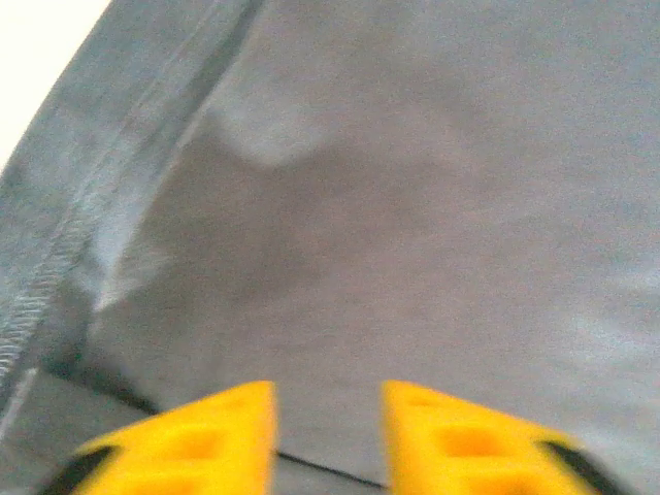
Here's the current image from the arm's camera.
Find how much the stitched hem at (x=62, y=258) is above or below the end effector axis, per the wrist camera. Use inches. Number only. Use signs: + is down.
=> -1.1
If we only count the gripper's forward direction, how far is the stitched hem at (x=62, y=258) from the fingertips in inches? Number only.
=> 0.8
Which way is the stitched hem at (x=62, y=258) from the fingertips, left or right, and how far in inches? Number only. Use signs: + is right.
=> -2.5
